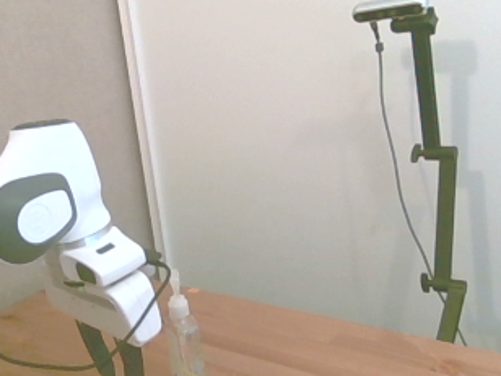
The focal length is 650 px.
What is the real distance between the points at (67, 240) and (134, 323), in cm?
11.6
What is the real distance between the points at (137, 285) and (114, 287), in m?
0.025
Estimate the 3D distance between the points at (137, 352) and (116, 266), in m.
0.134
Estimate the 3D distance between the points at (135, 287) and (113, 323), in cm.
6.2
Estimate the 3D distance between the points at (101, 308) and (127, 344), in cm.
5.3
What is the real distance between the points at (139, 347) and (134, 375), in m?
0.036
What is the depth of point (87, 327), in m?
0.812
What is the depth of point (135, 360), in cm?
76.7
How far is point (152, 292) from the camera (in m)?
0.711
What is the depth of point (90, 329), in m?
0.816
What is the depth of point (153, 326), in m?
0.711
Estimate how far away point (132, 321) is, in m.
0.694
